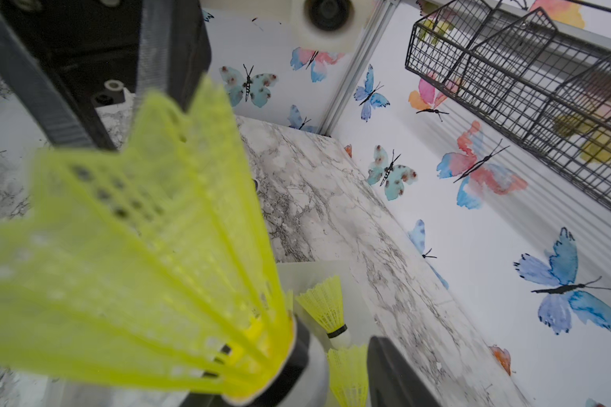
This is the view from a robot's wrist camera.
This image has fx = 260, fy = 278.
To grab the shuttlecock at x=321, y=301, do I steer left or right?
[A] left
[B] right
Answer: [B] right
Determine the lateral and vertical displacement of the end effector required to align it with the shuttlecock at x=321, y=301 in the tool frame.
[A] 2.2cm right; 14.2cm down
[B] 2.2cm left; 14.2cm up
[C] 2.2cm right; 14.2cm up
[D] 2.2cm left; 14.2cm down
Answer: [A] 2.2cm right; 14.2cm down
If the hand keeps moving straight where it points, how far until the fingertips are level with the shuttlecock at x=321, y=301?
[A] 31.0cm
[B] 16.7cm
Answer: [B] 16.7cm
